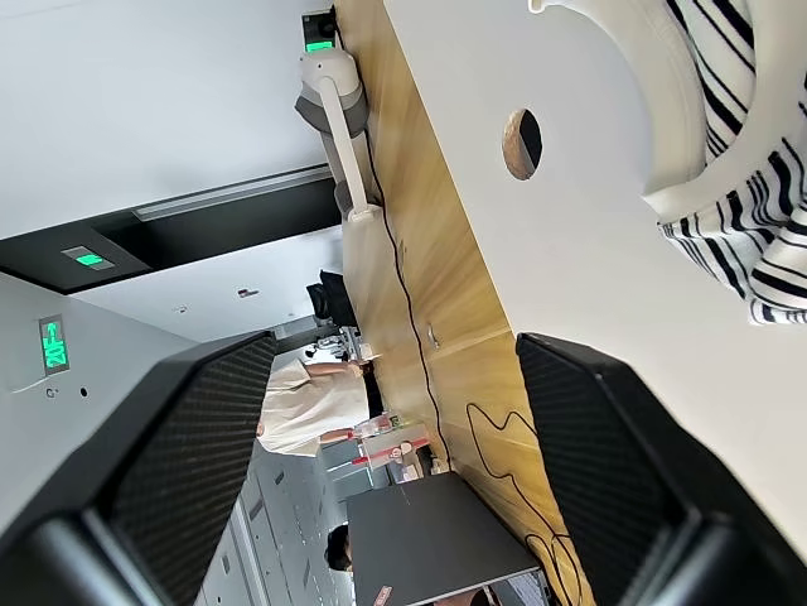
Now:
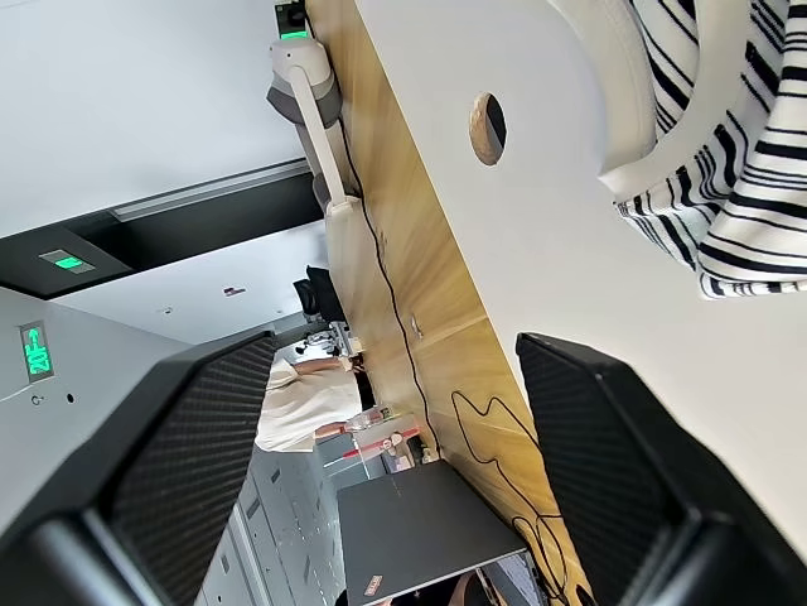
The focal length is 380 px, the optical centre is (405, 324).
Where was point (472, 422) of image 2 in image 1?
[487, 435]
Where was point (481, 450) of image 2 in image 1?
[495, 464]
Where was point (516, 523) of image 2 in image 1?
[529, 540]
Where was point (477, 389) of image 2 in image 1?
[494, 402]
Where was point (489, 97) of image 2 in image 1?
[525, 113]
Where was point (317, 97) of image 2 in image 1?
[344, 107]
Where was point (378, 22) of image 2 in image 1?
[412, 35]
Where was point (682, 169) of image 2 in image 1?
[733, 194]
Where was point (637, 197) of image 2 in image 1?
[684, 219]
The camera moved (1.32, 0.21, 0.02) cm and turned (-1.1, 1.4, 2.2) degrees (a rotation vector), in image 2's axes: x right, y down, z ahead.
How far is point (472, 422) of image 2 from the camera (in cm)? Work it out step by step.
Match in image 1: (487, 435)
Lens distortion: small
Without the rotation = (487, 435) rotated by (1.1, -1.4, -2.2) degrees = (481, 424)
Shift in x = 481 − 472 = 9 px, too small to triangulate
Depth ≈ 56.0 cm
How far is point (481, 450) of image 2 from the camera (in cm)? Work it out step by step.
Match in image 1: (495, 464)
Lens distortion: small
Without the rotation = (495, 464) rotated by (1.1, -1.4, -2.2) degrees = (490, 452)
Shift in x = 490 − 481 = 9 px, too small to triangulate
Depth ≈ 56.2 cm
